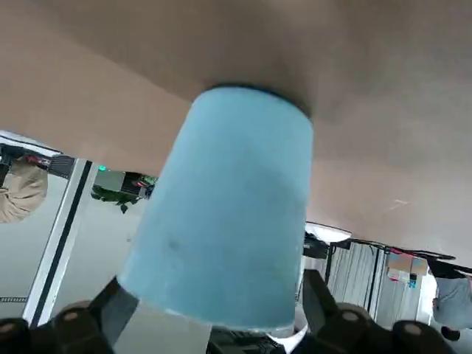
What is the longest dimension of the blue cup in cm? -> 8 centimeters
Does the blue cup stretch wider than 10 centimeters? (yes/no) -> no
